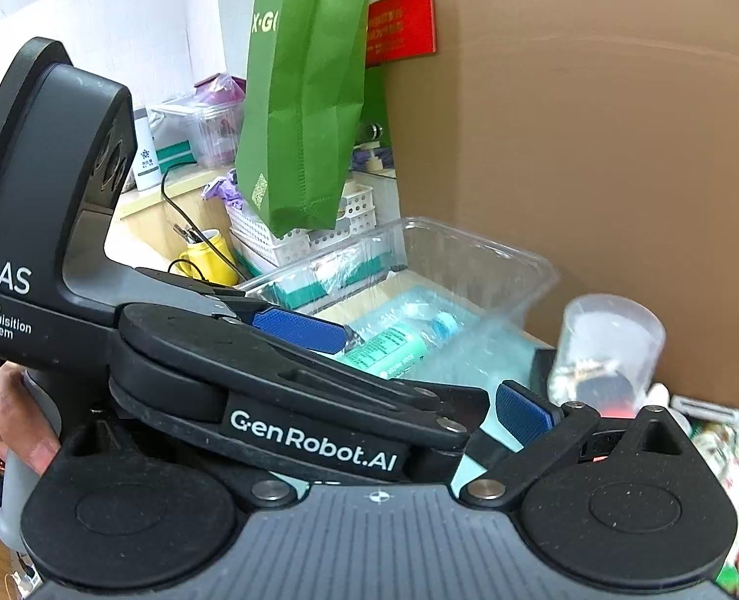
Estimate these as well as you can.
pixel x=588, y=457 depth value = 76 millimeters
pixel x=560, y=53 depth value = 236 millimeters
pixel x=611, y=328 depth value = 248 millimeters
pixel x=478, y=212 depth value = 417 millimeters
pixel x=606, y=68 depth value = 209 millimeters
pixel x=676, y=397 depth value = 265 millimeters
d(pixel x=663, y=286, pixel x=478, y=212) = 232 millimeters
pixel x=663, y=286 z-depth = 252 millimeters
